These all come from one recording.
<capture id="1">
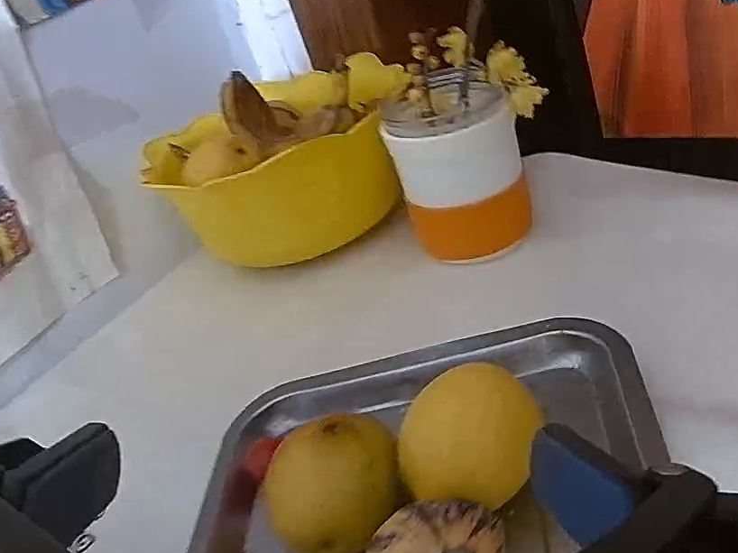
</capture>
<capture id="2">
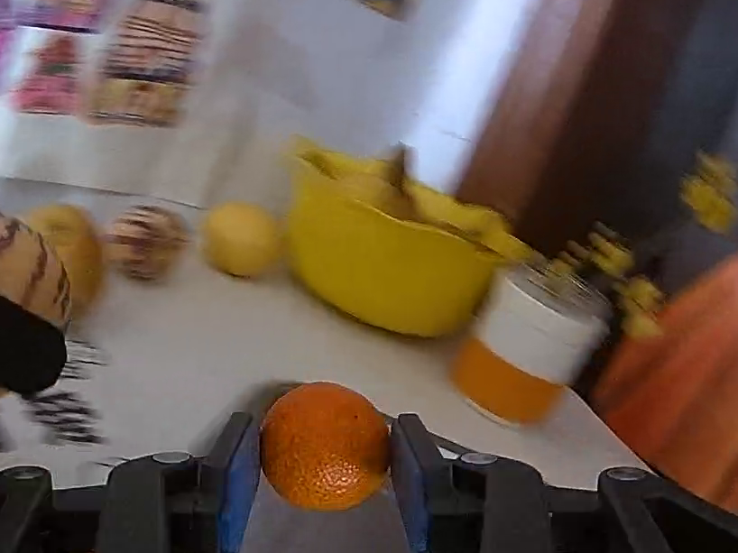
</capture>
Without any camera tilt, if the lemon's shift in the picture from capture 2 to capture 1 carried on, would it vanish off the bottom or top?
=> bottom
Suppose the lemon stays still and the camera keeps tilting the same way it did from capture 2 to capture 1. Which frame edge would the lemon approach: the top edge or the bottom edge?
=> the bottom edge
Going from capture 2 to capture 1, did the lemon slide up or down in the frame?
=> down
